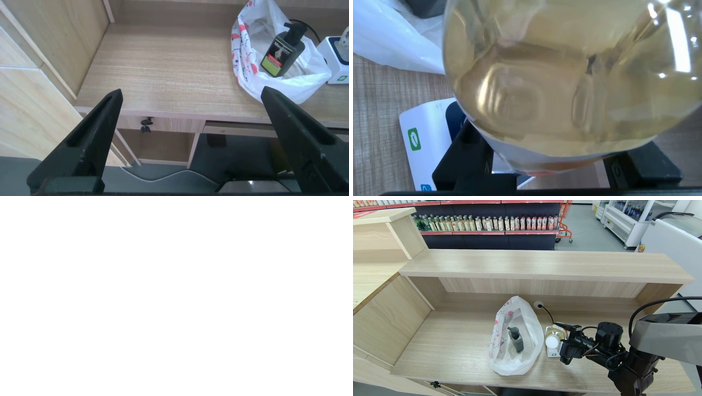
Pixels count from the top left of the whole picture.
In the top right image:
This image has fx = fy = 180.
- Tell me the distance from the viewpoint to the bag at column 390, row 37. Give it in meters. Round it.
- 0.12 m.
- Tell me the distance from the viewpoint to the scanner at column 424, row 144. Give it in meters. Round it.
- 0.13 m.
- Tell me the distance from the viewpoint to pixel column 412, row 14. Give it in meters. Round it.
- 0.18 m.
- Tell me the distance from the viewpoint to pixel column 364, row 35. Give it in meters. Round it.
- 0.12 m.
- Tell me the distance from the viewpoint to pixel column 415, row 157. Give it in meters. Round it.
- 0.14 m.
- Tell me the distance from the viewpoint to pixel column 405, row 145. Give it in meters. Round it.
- 0.14 m.
